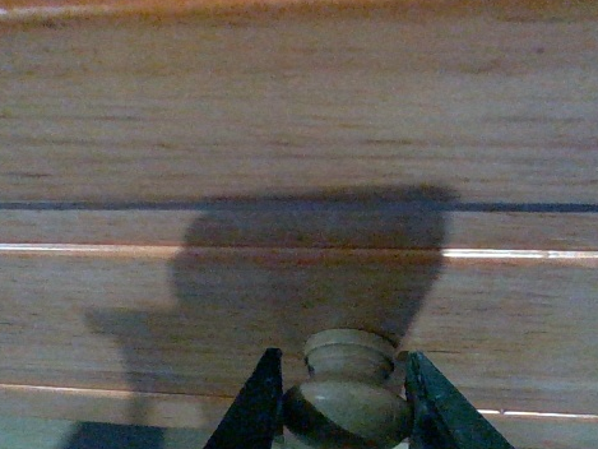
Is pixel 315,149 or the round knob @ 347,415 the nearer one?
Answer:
Pixel 315,149.
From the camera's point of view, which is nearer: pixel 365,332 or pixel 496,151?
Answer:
Pixel 496,151.
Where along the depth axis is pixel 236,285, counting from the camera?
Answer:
92 mm.
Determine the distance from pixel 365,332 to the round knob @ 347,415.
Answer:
19 mm.
